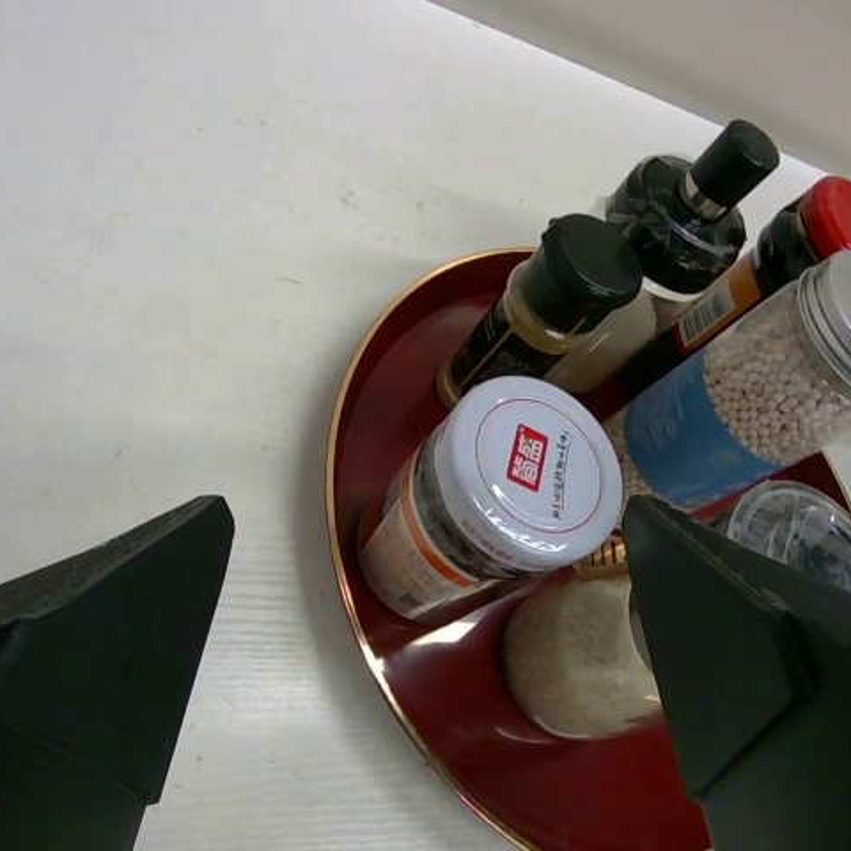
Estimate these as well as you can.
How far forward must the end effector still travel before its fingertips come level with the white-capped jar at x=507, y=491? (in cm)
About 3.3 centimetres, forward only.
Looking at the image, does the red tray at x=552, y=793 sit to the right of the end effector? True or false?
true
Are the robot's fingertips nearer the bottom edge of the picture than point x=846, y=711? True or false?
False.
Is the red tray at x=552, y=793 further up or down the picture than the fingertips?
In the picture, the red tray at x=552, y=793 appears further down.
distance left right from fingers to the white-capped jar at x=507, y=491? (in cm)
Estimate: 2.3 centimetres right.
